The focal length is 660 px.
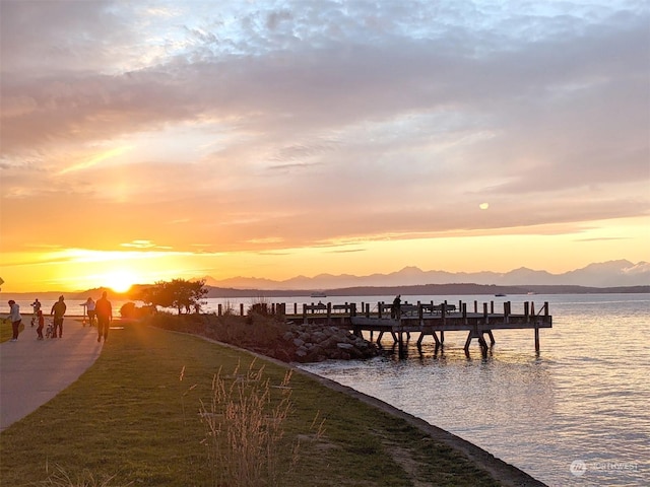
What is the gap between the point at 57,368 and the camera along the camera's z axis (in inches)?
722

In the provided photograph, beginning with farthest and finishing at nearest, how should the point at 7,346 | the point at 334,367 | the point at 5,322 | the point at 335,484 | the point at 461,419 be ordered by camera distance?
the point at 5,322 > the point at 334,367 > the point at 7,346 > the point at 461,419 > the point at 335,484

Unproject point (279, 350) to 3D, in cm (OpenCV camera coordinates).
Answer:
(-266, 631, 3875)

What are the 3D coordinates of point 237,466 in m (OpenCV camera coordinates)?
(-1.07, 2.72, 8.02)

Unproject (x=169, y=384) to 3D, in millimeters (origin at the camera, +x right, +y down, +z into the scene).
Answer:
(-3758, 3391, 15867)

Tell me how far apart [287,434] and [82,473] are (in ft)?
12.6

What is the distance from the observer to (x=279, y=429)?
37.9ft

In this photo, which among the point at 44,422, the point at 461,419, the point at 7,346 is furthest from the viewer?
the point at 7,346

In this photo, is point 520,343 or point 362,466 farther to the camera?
point 520,343

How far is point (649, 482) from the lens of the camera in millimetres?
14227

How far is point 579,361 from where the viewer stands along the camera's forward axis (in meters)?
41.1

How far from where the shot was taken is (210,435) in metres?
10.4

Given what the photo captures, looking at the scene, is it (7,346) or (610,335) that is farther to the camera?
(610,335)

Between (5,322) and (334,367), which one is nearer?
(334,367)

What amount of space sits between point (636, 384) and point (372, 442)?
2334cm

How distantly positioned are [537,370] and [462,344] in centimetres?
2082

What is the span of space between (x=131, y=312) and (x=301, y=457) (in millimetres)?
53610

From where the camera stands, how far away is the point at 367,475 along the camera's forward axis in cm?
974

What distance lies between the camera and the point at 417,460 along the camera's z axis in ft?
36.7

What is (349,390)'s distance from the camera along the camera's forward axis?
62.0 feet

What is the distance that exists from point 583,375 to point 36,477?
31190 millimetres

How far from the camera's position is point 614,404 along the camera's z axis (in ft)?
81.3

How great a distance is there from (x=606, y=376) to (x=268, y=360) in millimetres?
18561
